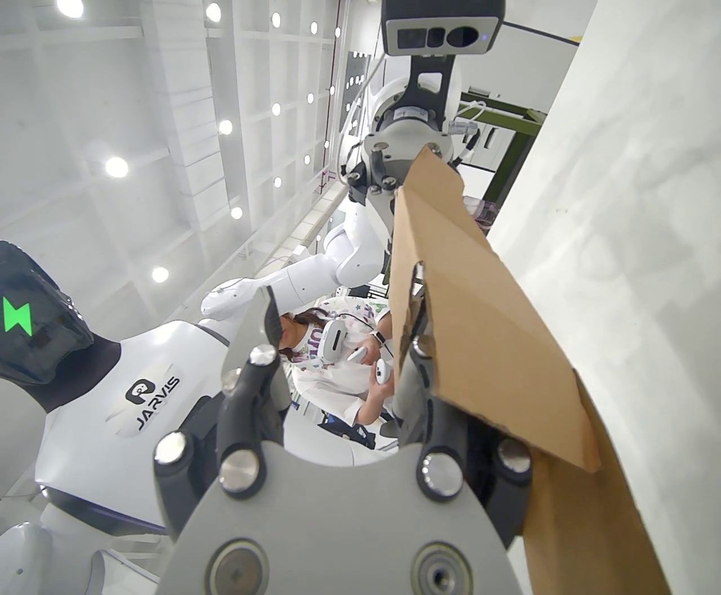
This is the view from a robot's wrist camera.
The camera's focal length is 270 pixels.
> how much further is the point at (272, 187) than the point at (181, 152) from the cam
Answer in a sentence.
The point at (272, 187) is 1.80 meters farther back.
> how much further is the point at (467, 128) than the point at (525, 390) from the cam
Answer in a sentence.
The point at (467, 128) is 0.17 meters farther back.
> how much further is the point at (292, 228) than the point at (125, 194) from the cam
Answer in a sentence.
The point at (292, 228) is 3.10 meters farther back.
